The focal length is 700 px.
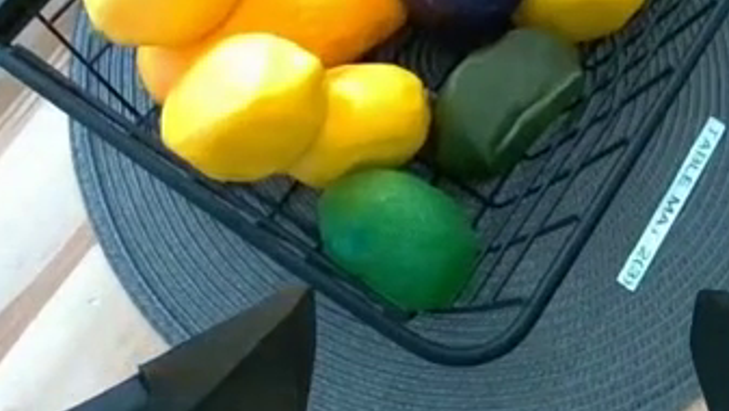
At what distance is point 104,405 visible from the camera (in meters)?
0.07

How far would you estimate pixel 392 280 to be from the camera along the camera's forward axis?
268mm

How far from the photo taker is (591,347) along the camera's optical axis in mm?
297

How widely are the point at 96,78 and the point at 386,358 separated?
0.19 metres

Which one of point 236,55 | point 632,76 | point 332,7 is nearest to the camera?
point 236,55

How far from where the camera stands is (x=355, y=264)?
273mm

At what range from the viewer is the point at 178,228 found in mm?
323

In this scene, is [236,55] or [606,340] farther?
[606,340]

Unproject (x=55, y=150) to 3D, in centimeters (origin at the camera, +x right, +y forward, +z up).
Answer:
(-13.9, 33.9, 2.5)

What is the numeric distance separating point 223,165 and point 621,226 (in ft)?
0.58

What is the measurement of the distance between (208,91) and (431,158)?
10.4 cm

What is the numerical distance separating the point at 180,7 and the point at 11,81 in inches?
5.14

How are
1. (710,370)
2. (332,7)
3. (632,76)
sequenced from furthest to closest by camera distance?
(632,76) > (332,7) > (710,370)

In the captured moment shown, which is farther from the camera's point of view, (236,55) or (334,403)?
(334,403)

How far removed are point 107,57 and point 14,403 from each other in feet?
0.52

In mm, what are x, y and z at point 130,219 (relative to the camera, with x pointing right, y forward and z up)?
(-102, 326, -6)

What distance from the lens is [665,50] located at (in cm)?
33.5

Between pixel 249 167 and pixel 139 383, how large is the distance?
18.8 cm

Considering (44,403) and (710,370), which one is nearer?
(710,370)

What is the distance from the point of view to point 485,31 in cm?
29.1

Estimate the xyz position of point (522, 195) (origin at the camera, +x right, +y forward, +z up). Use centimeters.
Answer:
(7.4, 31.9, 0.5)

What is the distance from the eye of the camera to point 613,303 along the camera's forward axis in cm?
30.2

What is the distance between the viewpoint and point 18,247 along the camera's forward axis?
326mm
